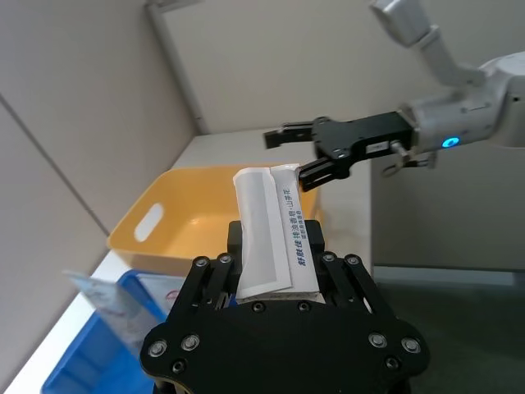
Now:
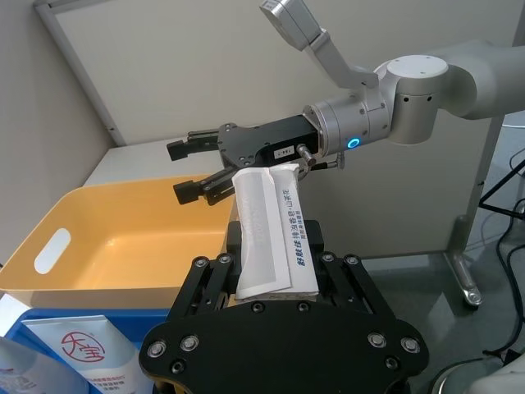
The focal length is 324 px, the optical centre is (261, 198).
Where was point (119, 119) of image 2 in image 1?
[206, 109]
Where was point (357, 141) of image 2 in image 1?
[454, 141]
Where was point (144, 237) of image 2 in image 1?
[225, 219]
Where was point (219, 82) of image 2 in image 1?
[303, 76]
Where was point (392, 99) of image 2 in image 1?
[499, 99]
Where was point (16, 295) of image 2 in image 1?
[121, 256]
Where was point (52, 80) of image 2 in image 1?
[154, 71]
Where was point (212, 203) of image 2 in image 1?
[306, 189]
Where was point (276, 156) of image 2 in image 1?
[368, 151]
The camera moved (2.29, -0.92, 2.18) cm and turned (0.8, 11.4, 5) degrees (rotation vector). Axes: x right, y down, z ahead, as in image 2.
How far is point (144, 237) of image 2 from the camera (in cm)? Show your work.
In image 1: (225, 219)
Lens distortion: small
Corrected for the turn = (225, 219) rotated by (-0.8, -11.4, -5) degrees = (160, 231)
Disparity in x = 160 - 144 = 16 px
Pixels from centre = 160 - 261 = -101 px
Depth = (focal length · move right - pixels from centre · move ahead) / disparity = (324 · 2.29 - (-101) · 2.18) / 16 = (741.96 - (-220.18)) / 16 = 962.14 / 16 = 60.1 cm
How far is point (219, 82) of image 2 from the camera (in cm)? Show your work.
In image 1: (303, 76)
Lens distortion: small
Corrected for the turn = (303, 76) rotated by (-0.8, -11.4, -5) degrees = (228, 81)
Disparity in x = 228 - 219 = 9 px, too small to triangulate
Depth ≈ 81.0 cm
